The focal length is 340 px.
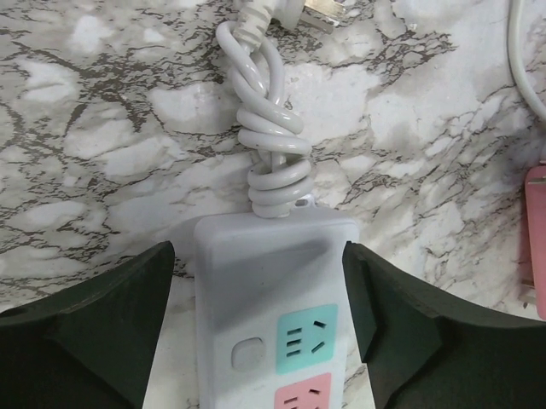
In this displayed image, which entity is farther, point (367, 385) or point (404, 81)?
point (367, 385)

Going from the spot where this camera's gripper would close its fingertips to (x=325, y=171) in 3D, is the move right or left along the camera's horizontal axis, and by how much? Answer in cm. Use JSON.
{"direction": "right", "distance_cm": 3.4}

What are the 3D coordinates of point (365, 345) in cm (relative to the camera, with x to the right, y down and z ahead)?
(3.2, 4.9, 12.0)

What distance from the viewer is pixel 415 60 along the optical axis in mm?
196

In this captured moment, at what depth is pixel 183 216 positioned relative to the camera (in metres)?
0.159

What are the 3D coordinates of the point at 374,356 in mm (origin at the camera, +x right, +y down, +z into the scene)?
(33, 49, 111)

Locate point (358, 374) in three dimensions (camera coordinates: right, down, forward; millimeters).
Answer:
(59, 119, 238)

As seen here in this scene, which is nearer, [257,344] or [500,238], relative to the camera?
[257,344]

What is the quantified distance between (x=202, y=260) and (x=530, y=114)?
27.0 centimetres

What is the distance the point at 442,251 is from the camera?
24.6 cm

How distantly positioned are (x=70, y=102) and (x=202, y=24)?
0.209ft

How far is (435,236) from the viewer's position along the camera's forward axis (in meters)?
0.239

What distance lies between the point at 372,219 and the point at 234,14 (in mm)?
137

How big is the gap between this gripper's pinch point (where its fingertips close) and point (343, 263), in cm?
4.1

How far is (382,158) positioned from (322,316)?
0.100 m

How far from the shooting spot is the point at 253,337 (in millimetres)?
154

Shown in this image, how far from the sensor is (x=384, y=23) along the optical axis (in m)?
0.181

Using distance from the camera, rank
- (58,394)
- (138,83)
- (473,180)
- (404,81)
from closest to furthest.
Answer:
(58,394), (138,83), (404,81), (473,180)

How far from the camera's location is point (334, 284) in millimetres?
167

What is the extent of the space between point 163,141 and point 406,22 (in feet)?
0.494

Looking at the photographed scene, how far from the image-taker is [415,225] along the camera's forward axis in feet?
0.748

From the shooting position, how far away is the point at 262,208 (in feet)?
0.508

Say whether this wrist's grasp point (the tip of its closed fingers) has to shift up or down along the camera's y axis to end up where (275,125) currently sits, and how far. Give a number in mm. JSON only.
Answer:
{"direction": "up", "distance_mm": 53}

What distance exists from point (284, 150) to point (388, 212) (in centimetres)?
10.5

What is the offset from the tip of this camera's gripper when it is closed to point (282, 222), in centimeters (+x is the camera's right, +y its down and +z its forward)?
(1.0, -1.2, 0.2)

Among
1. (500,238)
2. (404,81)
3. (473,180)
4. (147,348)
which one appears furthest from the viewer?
(500,238)
